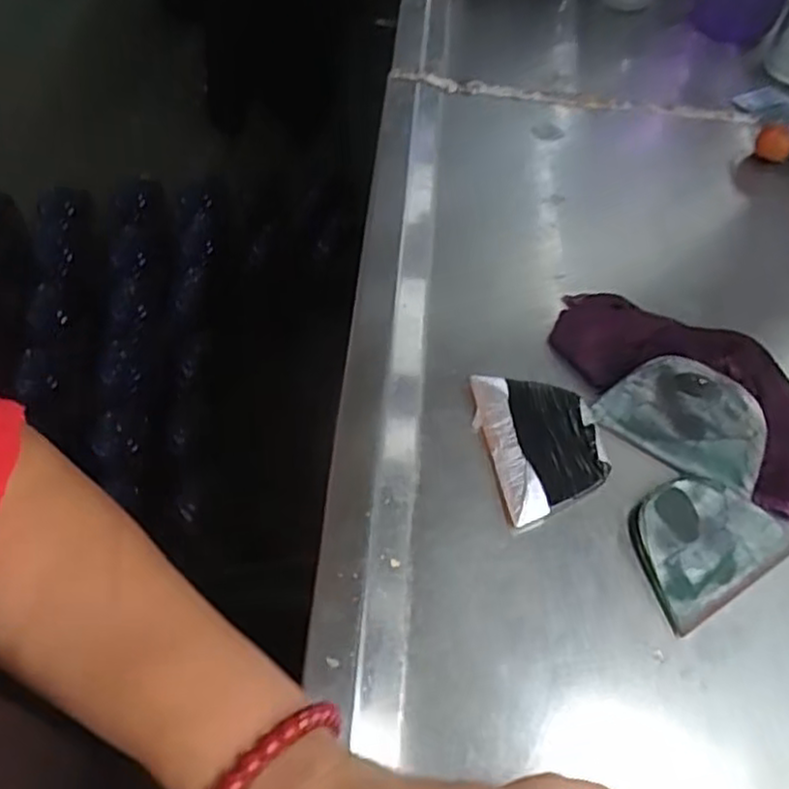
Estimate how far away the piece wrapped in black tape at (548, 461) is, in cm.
38.2
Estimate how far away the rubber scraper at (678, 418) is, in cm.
38.3
